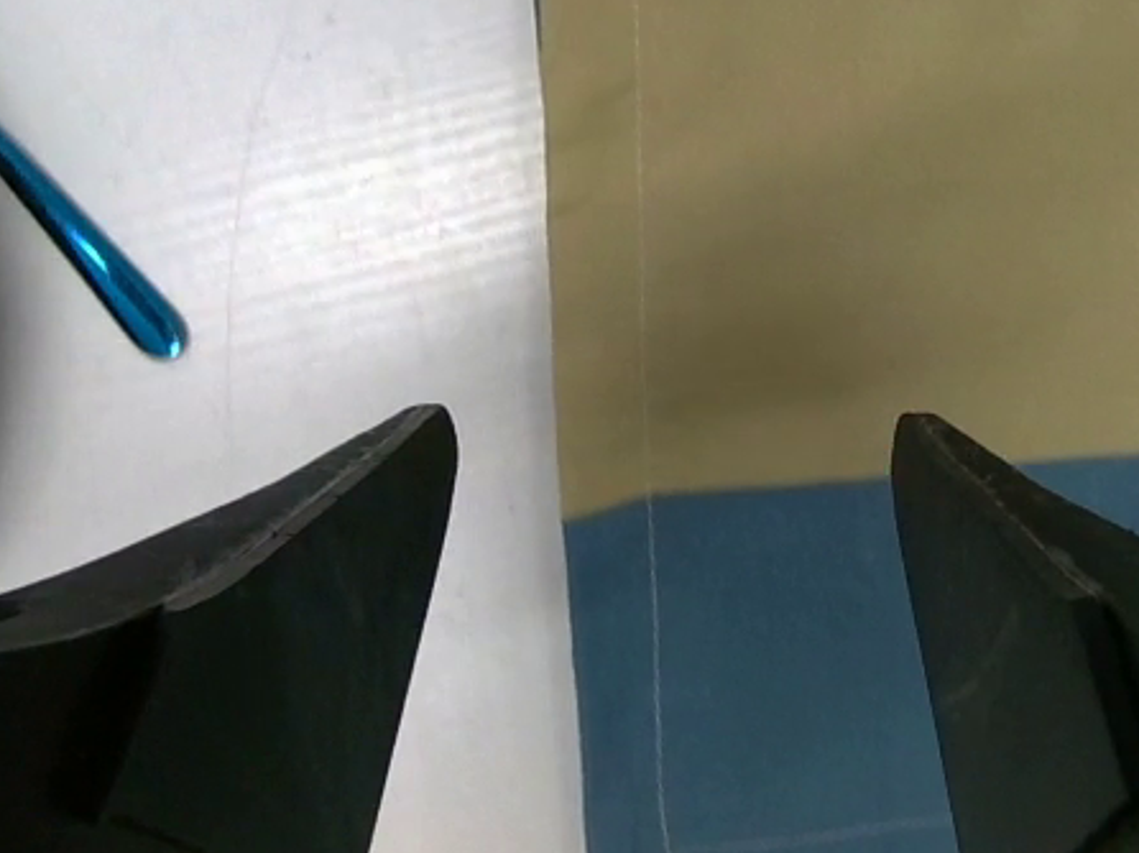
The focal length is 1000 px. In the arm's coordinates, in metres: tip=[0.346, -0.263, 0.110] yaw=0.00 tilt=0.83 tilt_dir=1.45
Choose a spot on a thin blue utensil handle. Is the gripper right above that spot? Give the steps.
Thin blue utensil handle: at (139, 307)
Going straight down, the gripper lands at: (642, 369)
Error right in the image ~ -0.114 m
Error up in the image ~ 0.015 m
Image right, in the arm's axes = (cos(yaw), sin(yaw)) = (cos(0.00), sin(0.00)) = (1.000, 0.000)
Image up, in the arm's axes = (-sin(yaw), cos(yaw)) = (0.000, 1.000)
Move = error right * image right + error up * image up = -0.114 * (1.000, 0.000) + 0.015 * (0.000, 1.000) = (-0.114, 0.015) m
Target = tip + move = (0.346, -0.263) + (-0.114, 0.015) = (0.232, -0.248) m
Distance to move = sqrt((-0.114)**2 + 0.015**2) = 0.115 m
Lined up (within 0.02 m)? 0.115 >= 0.02, so no
